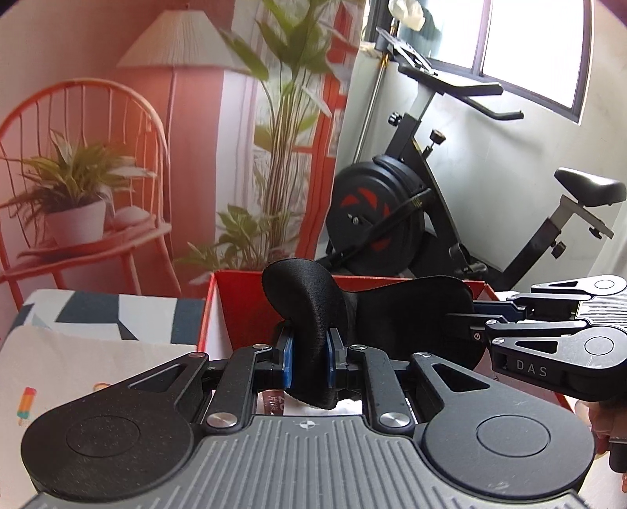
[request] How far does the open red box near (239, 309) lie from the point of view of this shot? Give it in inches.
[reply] 10.6 inches.
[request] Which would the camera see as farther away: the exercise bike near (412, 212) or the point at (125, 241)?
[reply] The exercise bike near (412, 212).
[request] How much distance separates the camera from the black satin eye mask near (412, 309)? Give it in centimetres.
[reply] 20.6 centimetres.
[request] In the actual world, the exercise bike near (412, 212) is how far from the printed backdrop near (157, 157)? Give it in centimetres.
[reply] 79.7 centimetres.
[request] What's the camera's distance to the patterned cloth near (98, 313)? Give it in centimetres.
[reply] 33.0 centimetres.
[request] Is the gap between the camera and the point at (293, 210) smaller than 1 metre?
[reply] Yep.
